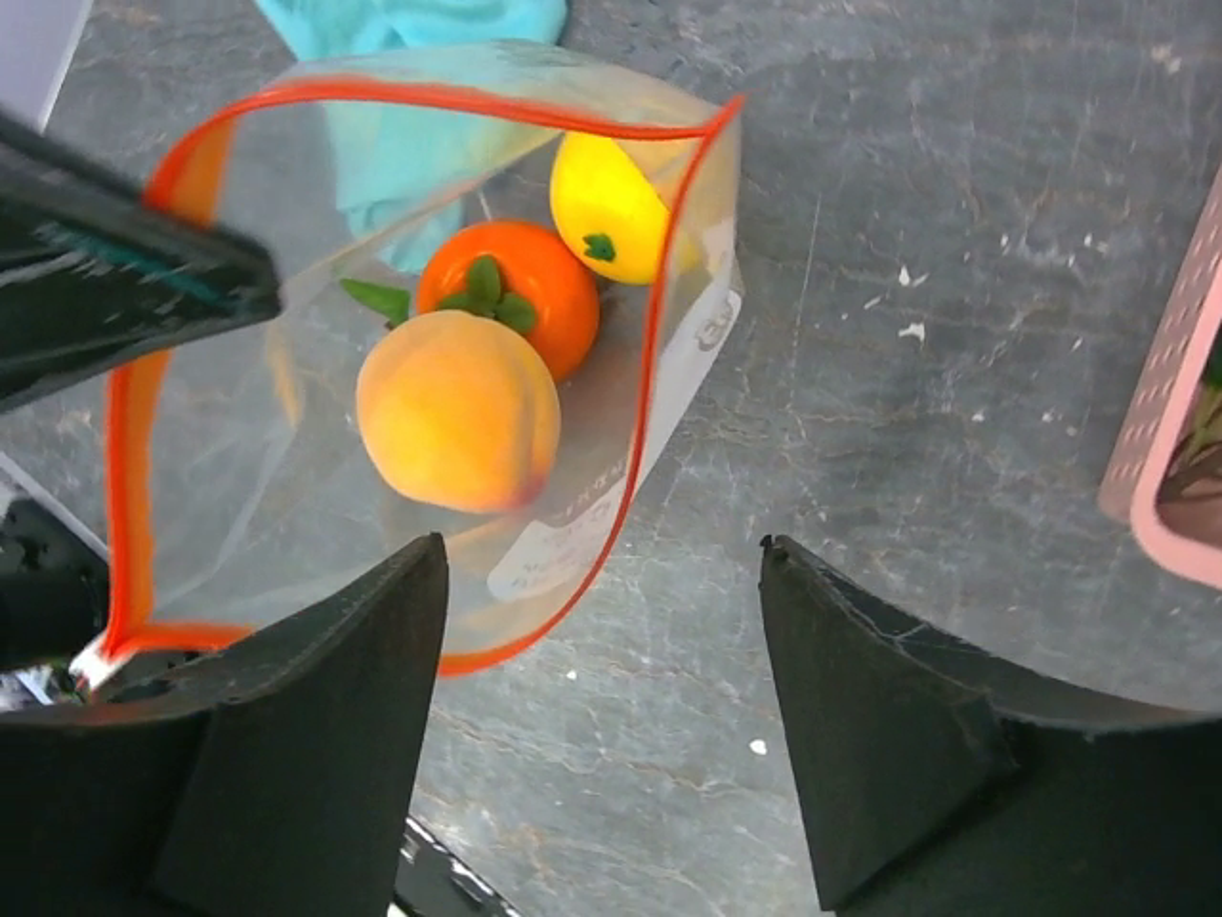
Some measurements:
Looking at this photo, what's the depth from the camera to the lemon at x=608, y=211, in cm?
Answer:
About 30.1 cm.
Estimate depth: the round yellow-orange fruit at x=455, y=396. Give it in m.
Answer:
About 0.272 m.
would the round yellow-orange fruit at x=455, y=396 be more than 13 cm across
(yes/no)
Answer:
No.
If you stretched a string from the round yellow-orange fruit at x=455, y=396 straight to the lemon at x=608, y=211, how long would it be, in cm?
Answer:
About 10.0 cm.
